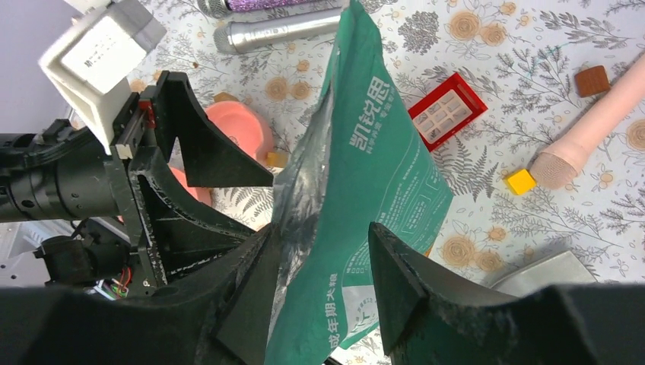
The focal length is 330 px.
depth to the red block at <446, 112>	45.8 cm.
Euclidean pixel <462, 207>–the red block at <446, 112>	13.5 cm.
farther of pixel <322, 145> and pixel <77, 236>	Pixel <77, 236>.
estimated 3D distance, pixel <295, 255> to pixel <163, 116>	15.3 cm.
greater camera distance (pixel <295, 255>, pixel <462, 207>)	Pixel <462, 207>.
distance camera to pixel <549, 239>	42.7 cm.
pixel <163, 116> camera range	23.1 cm.
